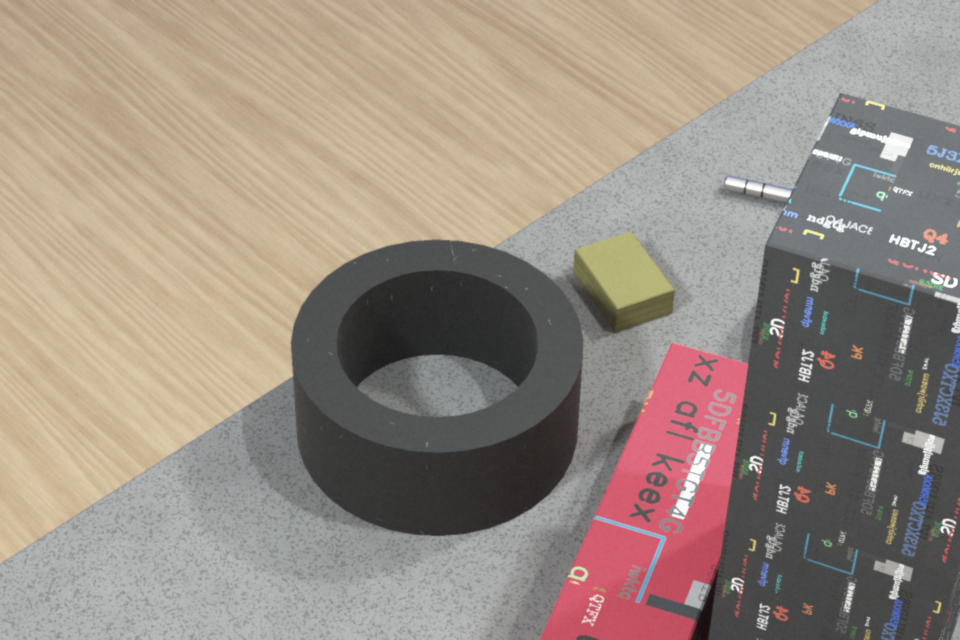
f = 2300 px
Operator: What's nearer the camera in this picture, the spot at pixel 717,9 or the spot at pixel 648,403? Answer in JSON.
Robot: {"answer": "spot at pixel 648,403"}
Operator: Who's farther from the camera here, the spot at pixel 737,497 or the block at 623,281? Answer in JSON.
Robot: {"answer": "block at 623,281"}
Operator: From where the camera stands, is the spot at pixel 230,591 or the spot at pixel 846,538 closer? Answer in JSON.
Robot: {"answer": "spot at pixel 846,538"}
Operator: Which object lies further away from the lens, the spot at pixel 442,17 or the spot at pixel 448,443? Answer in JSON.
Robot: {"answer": "spot at pixel 442,17"}
